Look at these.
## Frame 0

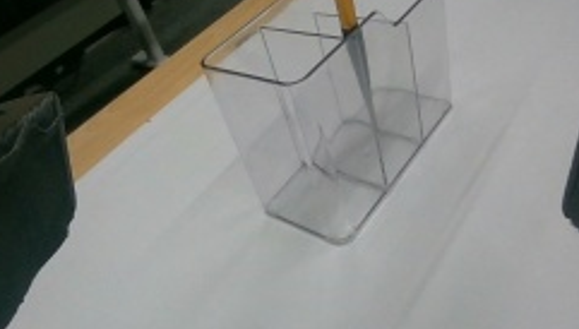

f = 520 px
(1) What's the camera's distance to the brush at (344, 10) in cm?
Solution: 21.5
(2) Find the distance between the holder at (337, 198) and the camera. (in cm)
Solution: 25.4
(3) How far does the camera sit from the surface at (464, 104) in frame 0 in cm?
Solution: 32.8
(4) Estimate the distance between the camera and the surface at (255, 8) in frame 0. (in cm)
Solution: 56.5
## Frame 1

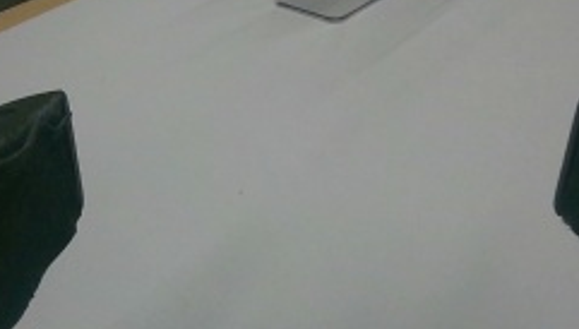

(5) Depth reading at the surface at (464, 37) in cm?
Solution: 28.7
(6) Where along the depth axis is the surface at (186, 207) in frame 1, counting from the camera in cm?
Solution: 21.2
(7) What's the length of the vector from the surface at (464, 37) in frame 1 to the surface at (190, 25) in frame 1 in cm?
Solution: 17.4
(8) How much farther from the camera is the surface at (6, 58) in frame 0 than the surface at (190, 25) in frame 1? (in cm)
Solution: 124.2
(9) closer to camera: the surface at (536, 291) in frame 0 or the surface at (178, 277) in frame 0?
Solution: surface at (536, 291) in frame 0
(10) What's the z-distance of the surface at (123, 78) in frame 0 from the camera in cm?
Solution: 198.3
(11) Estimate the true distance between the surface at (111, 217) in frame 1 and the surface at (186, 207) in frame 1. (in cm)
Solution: 3.1
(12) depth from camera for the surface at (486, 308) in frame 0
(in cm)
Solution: 22.6
